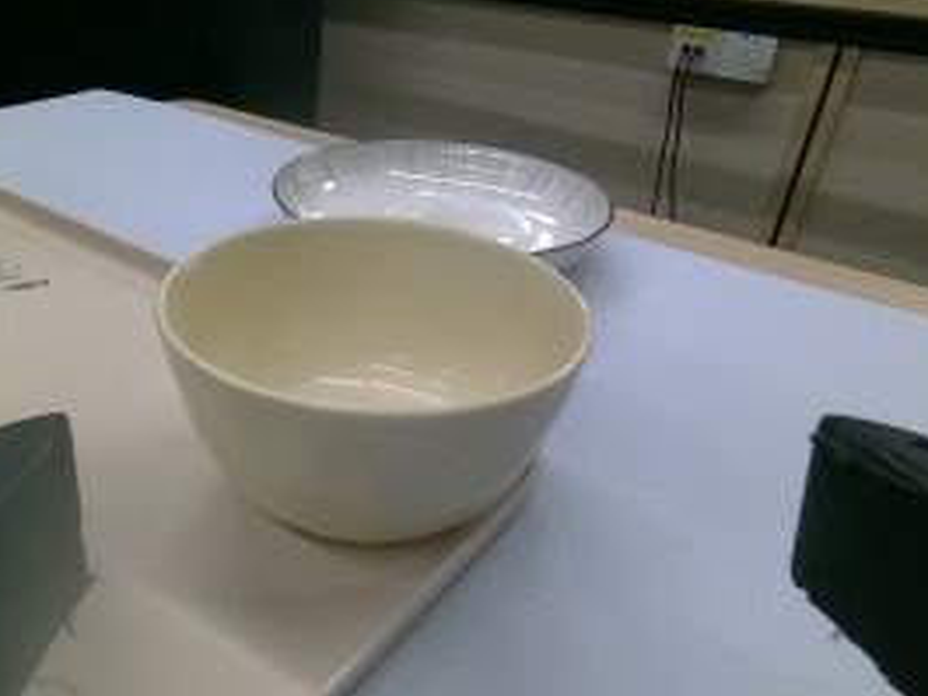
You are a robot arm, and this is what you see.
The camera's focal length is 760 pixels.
The bowl is roughly 10cm across.
The z-distance from the camera to the bowl is 29cm.
